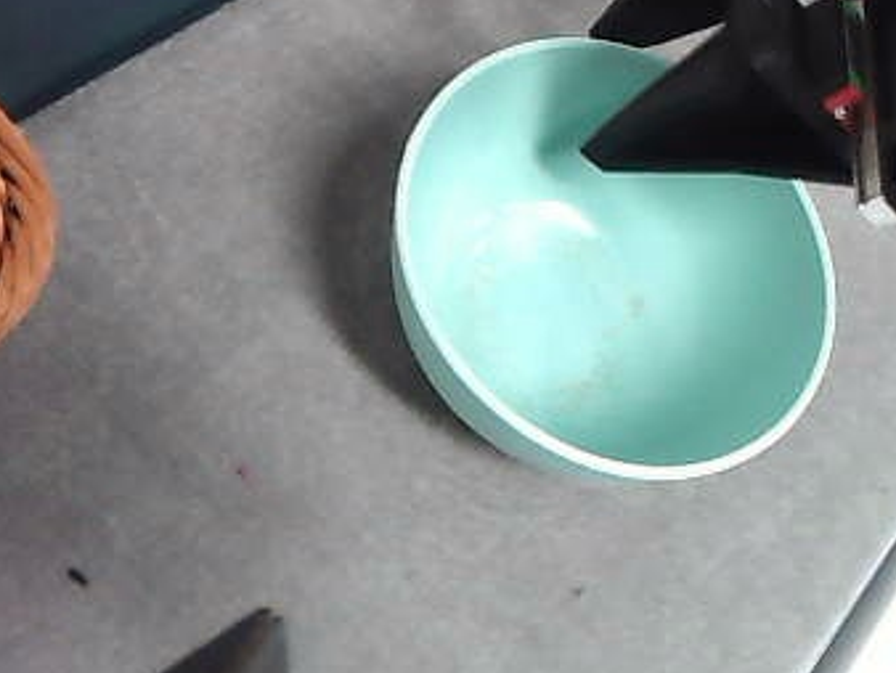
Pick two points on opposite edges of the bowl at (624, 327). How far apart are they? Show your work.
True size ≈ 11.9 cm
Opposite edges: (425, 115), (780, 437)
Size in pixels = sqrt((780 - 425)^2 + (437 - 115)^2) = 479 px
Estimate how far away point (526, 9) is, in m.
0.39
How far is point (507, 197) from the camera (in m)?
0.34
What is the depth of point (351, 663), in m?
0.29
